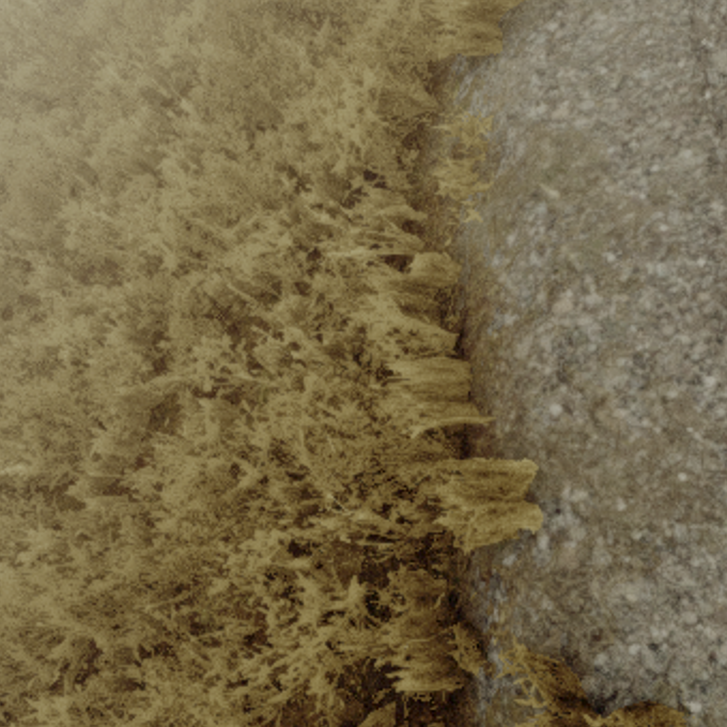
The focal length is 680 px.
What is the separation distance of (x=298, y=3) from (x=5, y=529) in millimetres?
4178

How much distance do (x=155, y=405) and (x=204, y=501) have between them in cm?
137

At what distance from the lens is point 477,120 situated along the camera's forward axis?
3266 millimetres

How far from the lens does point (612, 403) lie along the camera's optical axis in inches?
99.9

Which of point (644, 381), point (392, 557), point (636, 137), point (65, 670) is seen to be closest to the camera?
point (644, 381)

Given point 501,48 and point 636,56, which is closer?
point 636,56

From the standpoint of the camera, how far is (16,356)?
17.2ft

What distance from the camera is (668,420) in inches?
94.6

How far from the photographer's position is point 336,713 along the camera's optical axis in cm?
313

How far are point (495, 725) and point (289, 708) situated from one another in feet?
4.05

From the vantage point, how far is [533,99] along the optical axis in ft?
10.6

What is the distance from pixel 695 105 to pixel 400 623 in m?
2.51

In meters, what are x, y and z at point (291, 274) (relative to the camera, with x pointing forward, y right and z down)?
(4.29, -0.42, -0.57)

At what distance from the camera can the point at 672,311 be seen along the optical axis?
2516 mm

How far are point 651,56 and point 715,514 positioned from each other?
80.4 inches

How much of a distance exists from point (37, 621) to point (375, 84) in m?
3.52

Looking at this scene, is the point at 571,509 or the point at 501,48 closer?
the point at 571,509

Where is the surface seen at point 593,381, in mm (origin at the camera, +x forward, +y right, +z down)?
(2606, 908, 64)

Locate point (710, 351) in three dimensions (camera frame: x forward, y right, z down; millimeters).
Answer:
(2394, 1280, -48)

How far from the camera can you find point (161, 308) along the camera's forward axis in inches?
184

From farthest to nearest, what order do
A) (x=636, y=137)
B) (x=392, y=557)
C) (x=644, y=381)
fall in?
1. (x=392, y=557)
2. (x=636, y=137)
3. (x=644, y=381)

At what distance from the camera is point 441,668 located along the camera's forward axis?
2.92 m

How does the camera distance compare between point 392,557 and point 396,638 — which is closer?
point 396,638
